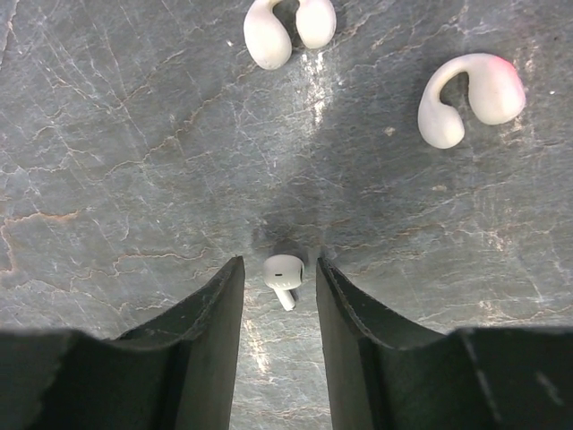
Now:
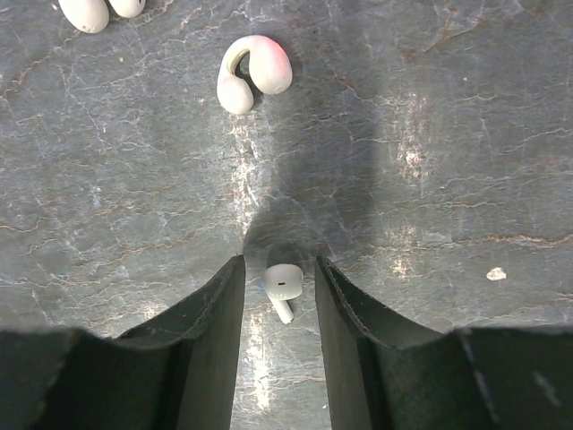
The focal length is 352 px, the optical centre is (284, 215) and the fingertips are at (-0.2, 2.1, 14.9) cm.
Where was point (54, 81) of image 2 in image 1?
[224, 119]
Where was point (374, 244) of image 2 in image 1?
out of view
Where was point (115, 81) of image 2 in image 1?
[289, 114]
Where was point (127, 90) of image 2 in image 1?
[303, 122]
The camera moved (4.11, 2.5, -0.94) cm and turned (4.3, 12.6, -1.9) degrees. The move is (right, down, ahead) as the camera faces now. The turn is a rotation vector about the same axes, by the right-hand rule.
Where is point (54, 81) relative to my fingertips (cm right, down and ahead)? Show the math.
Match in image 1: (224, 119)
Lens distortion: small
Without the rotation = (224, 119) rotated by (-4.3, -12.6, 1.9) degrees = (145, 139)
Parallax in x = 145 - 54 = 91 px
Pixels from centre = 145 - 284 = -139 px
Depth = (focal length * move right - pixels from centre * move ahead) / parallax = (352 * 4.11 - (-139) * (-0.94)) / 91 = (1446.72 - 130.66) / 91 = 1316.06 / 91 = 14.5 cm
Right of the camera: about -9.7 cm
Down from the camera: about -5.6 cm
Offset = (right, down, depth) - fingertips = (-9.7, -5.6, 14.5) - (-0.2, 2.1, 14.9) = (-9.5, -7.7, -0.4) cm
Between the fingers? no
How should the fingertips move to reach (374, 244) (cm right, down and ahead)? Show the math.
Match in image 1: out of view, so can't triangulate
Depth: about 14.5 cm
Right of the camera = (x - centre x) * depth / focal length = (374 - 284) * 14.5 / 352 = 3.7 cm
Down from the camera = (y - centre y) * depth / focal length = (244 - 215) * 14.5 / 352 = 1.2 cm
Offset = (right, down, depth) - fingertips = (3.7, 1.2, 14.5) - (-0.2, 2.1, 14.9) = (3.9, -0.9, -0.4) cm
Between the fingers? maybe
